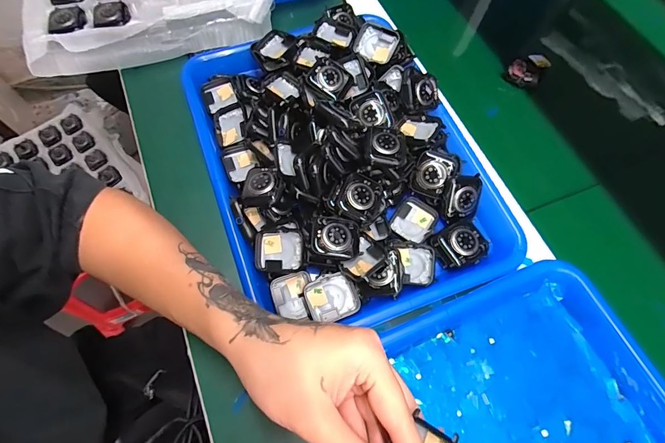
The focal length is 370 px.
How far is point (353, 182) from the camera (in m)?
0.323
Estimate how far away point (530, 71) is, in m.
0.436
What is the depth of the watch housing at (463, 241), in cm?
33.0
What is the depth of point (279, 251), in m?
0.311
